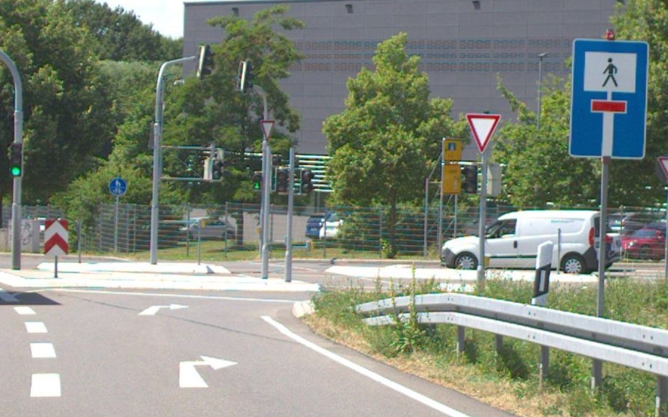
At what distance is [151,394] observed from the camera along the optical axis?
21701 mm

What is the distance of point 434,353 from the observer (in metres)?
27.0

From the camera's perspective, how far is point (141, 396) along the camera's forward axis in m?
21.6

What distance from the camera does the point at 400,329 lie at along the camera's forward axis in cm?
2785

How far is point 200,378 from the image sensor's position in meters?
23.8

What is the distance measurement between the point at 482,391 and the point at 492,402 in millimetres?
1264

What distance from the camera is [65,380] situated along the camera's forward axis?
931 inches

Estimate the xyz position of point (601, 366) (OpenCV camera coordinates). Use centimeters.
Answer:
(225, 133, 2154)

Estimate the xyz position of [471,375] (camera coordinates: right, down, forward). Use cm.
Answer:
(129, 157, 2410)

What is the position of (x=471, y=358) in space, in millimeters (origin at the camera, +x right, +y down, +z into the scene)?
(1366, 1481, 25377)

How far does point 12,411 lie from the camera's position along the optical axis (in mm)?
19762

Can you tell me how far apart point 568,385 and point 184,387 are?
3.54 m

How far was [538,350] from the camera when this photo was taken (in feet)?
77.0

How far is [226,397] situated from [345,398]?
3.26ft

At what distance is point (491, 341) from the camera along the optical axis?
83.9ft
